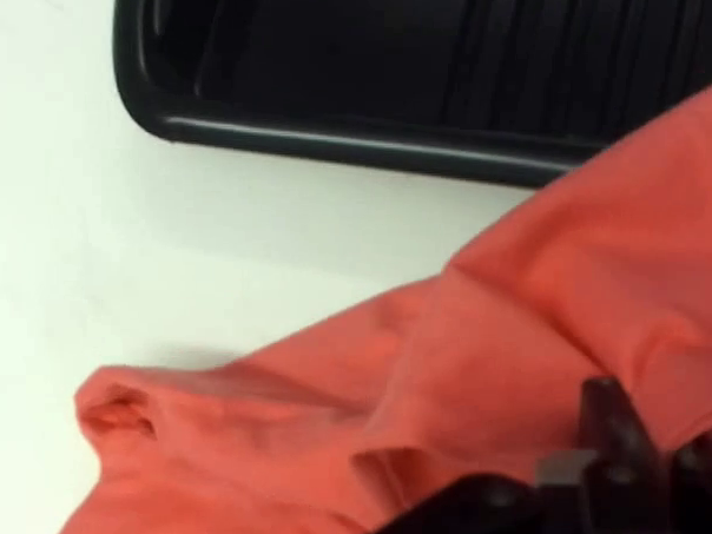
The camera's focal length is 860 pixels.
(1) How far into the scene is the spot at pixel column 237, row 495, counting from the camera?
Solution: Around 26.4cm.
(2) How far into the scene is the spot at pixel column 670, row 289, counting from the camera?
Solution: Around 16.9cm.
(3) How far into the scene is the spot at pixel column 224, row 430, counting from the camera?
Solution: Around 26.6cm.
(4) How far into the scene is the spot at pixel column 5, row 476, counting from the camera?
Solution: Around 32.5cm.
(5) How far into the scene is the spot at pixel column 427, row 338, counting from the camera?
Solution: Around 18.0cm.
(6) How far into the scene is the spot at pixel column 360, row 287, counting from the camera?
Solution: Around 29.0cm.
